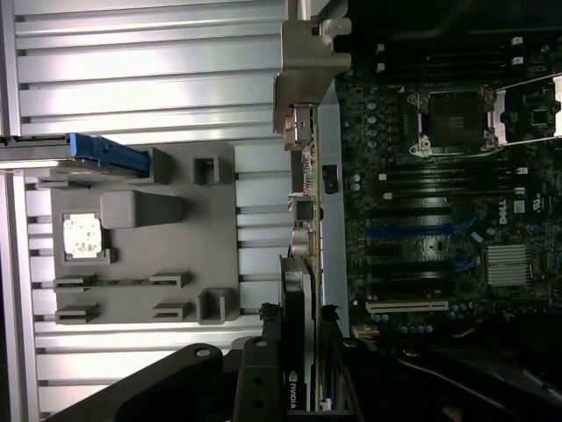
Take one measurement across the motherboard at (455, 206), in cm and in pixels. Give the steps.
Actual size ≈ 30.2 cm
Opposite edges: (448, 51), (461, 334)
Size in pixels = √((461 − 448)² + (334 − 51)²) = 283 px
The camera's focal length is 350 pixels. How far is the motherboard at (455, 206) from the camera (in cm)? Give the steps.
Distance = focal length × actual size / size in pixels = 350 × 30.2 / 283 = 37.3 cm
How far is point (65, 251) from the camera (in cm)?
39.0
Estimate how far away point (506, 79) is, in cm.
36.9
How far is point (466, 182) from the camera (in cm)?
37.5
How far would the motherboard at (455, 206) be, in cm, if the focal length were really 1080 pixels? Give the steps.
Distance = focal length × actual size / size in pixels = 1080 × 30.2 / 283 = 115.3 cm
